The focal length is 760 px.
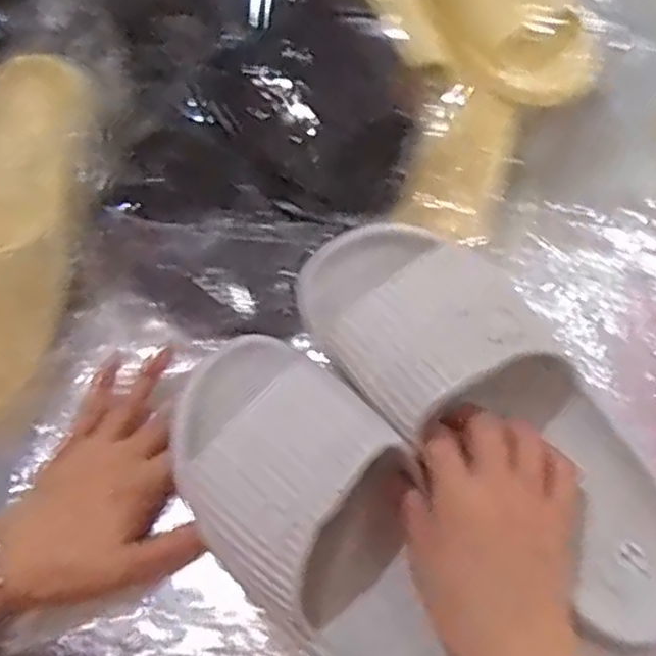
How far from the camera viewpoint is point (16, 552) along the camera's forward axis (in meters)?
0.426

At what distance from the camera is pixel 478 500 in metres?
0.379

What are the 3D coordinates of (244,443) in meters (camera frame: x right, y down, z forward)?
(-0.046, 0.063, 0.433)

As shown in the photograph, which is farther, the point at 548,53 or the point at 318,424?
the point at 548,53

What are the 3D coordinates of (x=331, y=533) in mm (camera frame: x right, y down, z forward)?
(2, 108, 419)

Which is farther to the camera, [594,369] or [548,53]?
[548,53]

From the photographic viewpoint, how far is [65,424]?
1.607 feet

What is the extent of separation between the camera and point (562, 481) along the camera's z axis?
1.298 feet

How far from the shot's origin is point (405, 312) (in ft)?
1.397

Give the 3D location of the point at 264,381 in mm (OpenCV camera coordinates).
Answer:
(-35, 29, 435)

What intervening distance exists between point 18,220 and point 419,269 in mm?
265

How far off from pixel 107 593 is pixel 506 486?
0.745ft

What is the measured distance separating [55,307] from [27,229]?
0.191ft

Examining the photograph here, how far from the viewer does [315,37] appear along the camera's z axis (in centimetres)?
45.3

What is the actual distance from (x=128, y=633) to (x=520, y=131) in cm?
41.6

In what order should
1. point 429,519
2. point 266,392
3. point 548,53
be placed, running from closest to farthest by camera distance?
point 429,519
point 266,392
point 548,53

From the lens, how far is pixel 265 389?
0.432 metres

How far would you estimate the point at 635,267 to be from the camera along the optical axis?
19.11 inches

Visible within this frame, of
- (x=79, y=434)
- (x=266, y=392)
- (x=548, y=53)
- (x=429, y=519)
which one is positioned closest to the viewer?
(x=429, y=519)

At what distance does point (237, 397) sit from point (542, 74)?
314mm

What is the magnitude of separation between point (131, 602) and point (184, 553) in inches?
1.47

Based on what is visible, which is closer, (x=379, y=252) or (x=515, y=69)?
(x=379, y=252)

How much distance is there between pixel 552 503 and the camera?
0.387 metres
